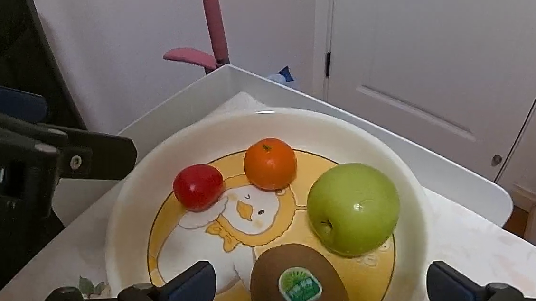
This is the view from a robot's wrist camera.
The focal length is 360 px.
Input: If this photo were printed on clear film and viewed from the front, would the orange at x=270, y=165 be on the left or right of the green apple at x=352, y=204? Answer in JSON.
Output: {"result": "left"}
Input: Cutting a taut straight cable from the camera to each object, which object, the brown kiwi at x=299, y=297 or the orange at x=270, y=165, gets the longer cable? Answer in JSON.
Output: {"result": "the orange"}
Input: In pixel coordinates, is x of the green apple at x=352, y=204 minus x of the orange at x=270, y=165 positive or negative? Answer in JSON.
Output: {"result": "positive"}
